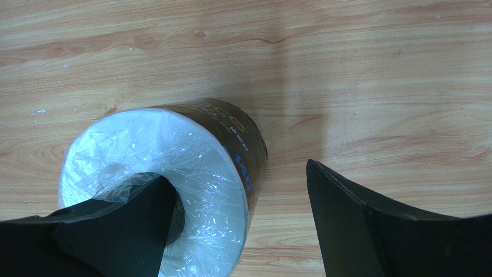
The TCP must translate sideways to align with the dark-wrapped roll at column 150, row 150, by 4 cm left.
